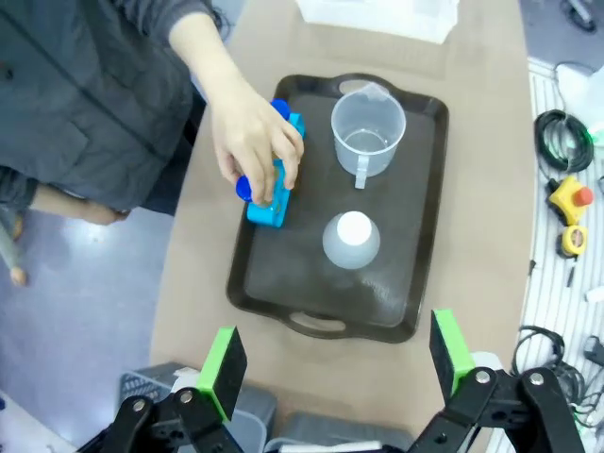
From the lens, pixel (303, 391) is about 49.4 centimetres away.
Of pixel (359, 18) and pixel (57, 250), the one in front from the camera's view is pixel (359, 18).
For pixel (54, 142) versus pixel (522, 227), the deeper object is pixel (522, 227).
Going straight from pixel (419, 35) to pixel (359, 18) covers 11.6 centimetres.
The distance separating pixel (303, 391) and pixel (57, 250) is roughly 181.3 centimetres.
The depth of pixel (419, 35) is 53.8 centimetres.
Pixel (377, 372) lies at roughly 48.6 centimetres from the camera.
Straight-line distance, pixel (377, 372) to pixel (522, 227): 33.2 centimetres.
